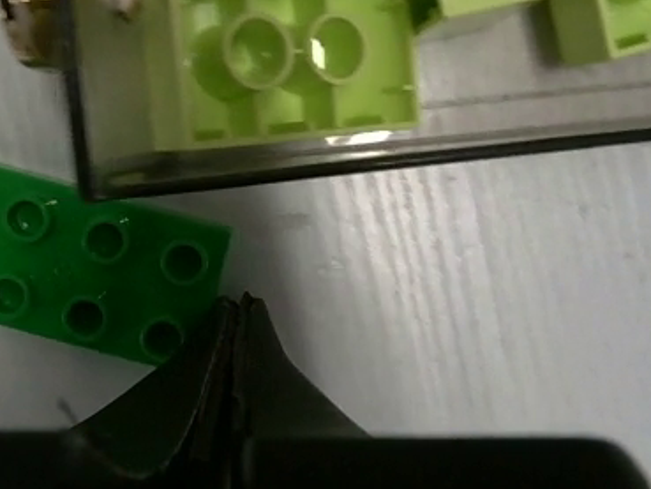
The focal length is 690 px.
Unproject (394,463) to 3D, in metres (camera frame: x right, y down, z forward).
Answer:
(0.003, 0.011, 0.034)

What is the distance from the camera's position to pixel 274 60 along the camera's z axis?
123 mm

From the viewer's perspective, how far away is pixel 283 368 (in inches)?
4.06

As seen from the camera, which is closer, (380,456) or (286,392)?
(380,456)

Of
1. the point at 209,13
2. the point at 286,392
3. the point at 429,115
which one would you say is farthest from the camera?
the point at 429,115

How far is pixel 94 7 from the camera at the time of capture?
0.302 ft

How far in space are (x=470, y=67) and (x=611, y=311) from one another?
0.206 feet

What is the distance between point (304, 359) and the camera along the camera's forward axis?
0.154m

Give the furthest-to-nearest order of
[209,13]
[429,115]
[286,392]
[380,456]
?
[429,115], [209,13], [286,392], [380,456]

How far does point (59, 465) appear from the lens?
3.5cm

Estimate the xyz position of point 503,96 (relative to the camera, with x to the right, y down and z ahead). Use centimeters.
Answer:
(3.8, -3.2, 15.0)

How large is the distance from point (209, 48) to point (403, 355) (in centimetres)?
7.9

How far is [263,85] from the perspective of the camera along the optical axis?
120 millimetres

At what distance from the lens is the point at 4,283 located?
0.446ft

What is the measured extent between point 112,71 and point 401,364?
0.299 ft

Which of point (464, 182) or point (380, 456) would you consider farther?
point (464, 182)

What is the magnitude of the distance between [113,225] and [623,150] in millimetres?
109

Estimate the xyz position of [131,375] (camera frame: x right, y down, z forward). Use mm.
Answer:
(-43, 29, 150)

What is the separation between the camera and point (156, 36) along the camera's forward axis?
11.4 cm

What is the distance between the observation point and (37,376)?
14.8cm

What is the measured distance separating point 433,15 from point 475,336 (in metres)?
0.072

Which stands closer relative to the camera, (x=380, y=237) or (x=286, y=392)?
(x=286, y=392)

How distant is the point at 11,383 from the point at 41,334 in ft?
0.064
